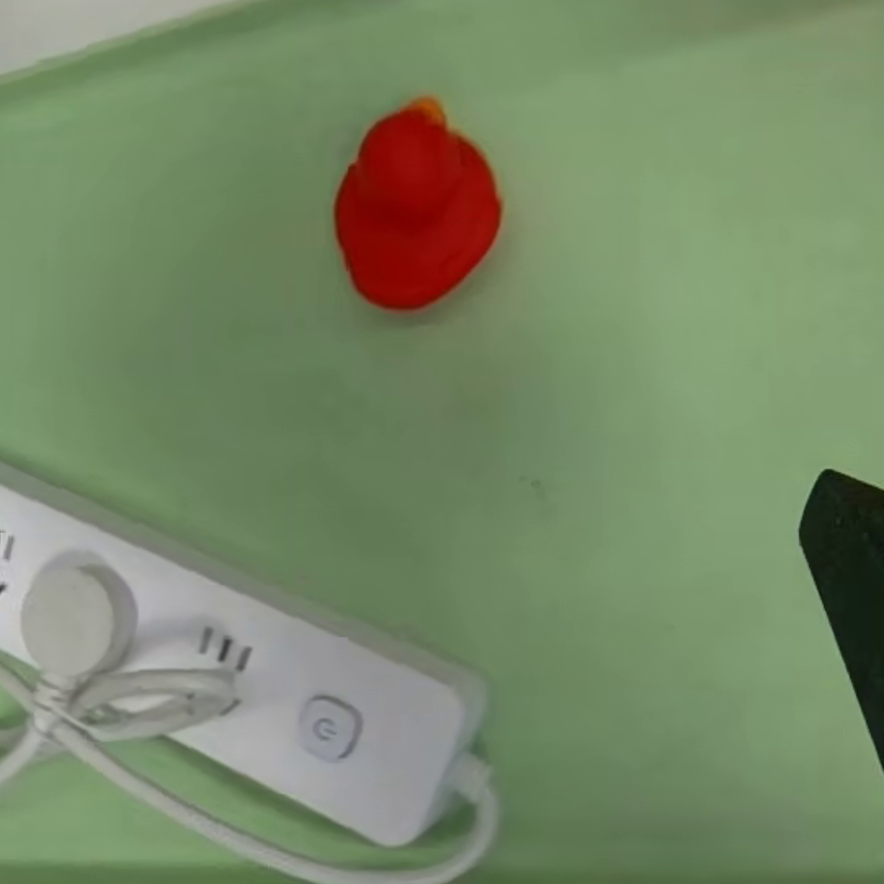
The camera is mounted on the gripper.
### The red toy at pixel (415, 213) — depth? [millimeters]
approximately 274 millimeters

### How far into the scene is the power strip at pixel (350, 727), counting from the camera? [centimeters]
approximately 28.6 centimeters

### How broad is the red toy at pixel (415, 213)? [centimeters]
approximately 4.5 centimeters

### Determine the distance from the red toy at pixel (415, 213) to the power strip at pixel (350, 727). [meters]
approximately 0.137 meters

